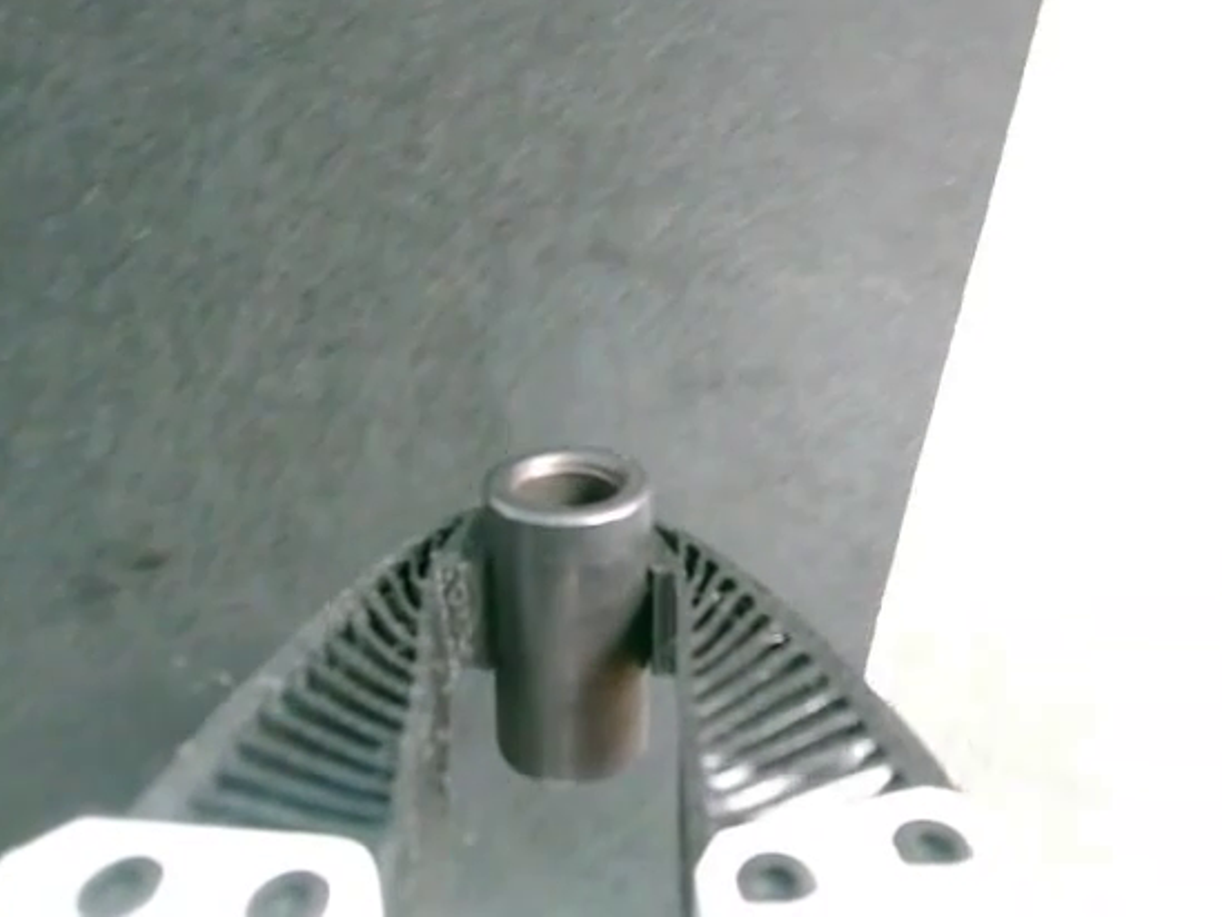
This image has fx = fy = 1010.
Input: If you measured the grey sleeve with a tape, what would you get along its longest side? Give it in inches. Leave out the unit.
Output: 1.7
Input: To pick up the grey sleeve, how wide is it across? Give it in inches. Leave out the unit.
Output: 0.8
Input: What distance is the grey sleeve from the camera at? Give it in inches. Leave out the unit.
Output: 4.9
